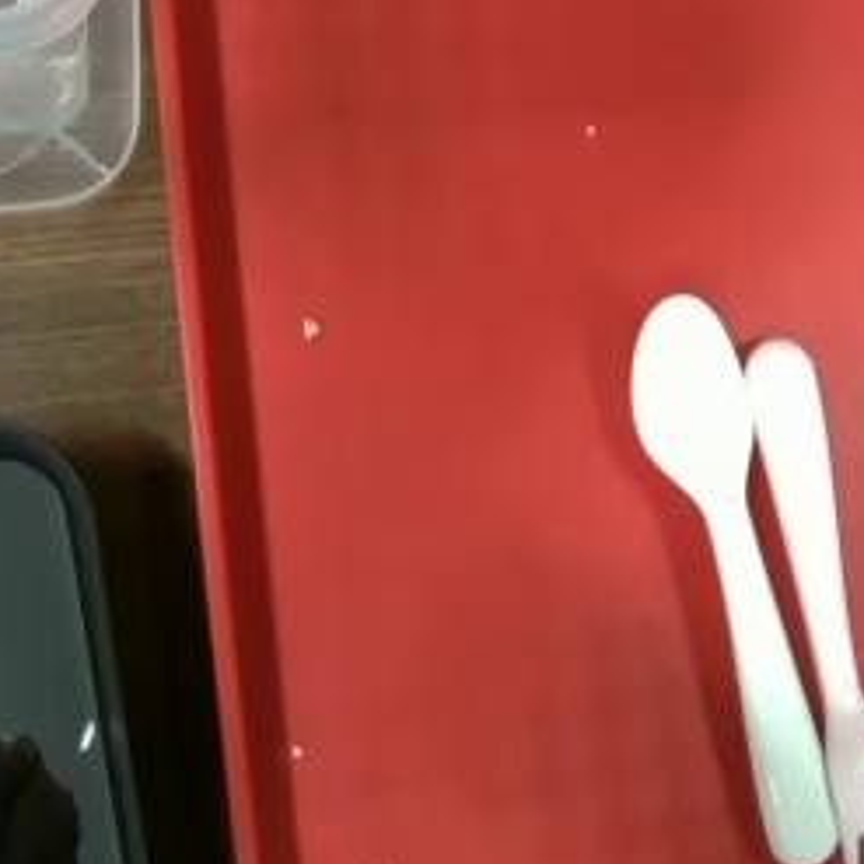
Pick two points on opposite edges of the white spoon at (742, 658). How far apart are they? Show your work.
True span ≈ 15.6 cm
Edges: (669, 297), (785, 863)
Apparent span = √((785 − 669)² + (863 − 297)²) = 578 px
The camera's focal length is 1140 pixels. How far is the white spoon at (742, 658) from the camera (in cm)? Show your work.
Depth = focal length × true span / apparent span = 1140 × 15.6 / 578 = 30.8 cm
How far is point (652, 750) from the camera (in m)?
0.30
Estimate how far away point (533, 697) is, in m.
0.29
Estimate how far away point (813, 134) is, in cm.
32.1
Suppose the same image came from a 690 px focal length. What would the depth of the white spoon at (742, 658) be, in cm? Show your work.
Depth = focal length × true span / apparent span = 690 × 15.6 / 578 = 18.6 cm
